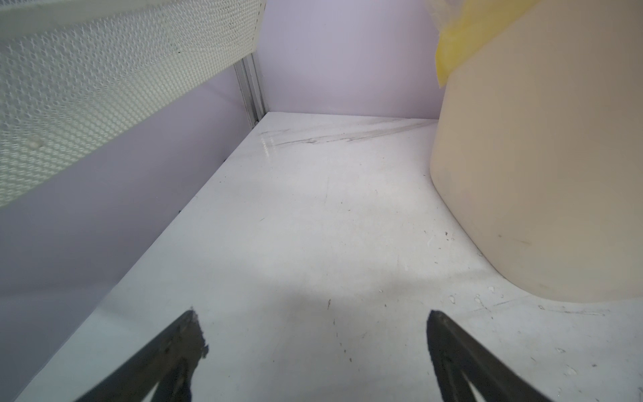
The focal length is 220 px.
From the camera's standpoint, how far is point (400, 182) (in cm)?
27.6

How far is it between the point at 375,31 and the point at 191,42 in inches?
12.45

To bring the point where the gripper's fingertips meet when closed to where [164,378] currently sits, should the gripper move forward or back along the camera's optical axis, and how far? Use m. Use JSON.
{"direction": "back", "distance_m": 0.020}

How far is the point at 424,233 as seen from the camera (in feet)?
0.73

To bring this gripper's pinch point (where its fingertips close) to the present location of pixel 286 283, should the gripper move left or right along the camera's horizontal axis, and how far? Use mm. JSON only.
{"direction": "left", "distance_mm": 26}

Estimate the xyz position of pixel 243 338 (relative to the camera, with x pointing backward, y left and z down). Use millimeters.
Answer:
(-175, 56, 102)

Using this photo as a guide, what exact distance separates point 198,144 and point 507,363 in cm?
39.8

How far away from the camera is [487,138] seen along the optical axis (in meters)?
0.16

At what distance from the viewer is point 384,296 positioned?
7.28 inches

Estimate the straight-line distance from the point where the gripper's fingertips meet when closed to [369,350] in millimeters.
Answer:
92

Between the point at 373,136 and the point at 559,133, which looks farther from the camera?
the point at 373,136

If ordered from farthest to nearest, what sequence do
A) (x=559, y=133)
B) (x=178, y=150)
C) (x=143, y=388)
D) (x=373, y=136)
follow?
(x=373, y=136)
(x=178, y=150)
(x=559, y=133)
(x=143, y=388)

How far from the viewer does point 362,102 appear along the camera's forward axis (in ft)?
1.41

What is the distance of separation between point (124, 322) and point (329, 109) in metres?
0.41

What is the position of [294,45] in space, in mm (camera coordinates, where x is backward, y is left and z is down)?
(-400, 37, -252)

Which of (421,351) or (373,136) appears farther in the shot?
(373,136)

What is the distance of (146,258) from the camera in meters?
0.24

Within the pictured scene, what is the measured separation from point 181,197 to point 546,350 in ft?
1.27

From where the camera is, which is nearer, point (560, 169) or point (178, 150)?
point (560, 169)

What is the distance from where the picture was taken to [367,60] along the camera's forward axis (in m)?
0.39

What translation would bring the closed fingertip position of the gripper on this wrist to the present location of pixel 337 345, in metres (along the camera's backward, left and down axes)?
(-0.071, -0.016, 0.049)

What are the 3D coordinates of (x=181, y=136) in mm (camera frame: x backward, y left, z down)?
(-310, 184, -79)

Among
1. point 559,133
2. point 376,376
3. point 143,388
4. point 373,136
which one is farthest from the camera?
point 373,136

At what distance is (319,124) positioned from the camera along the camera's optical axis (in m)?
0.41

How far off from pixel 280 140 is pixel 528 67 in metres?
0.32

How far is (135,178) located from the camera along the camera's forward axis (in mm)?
257
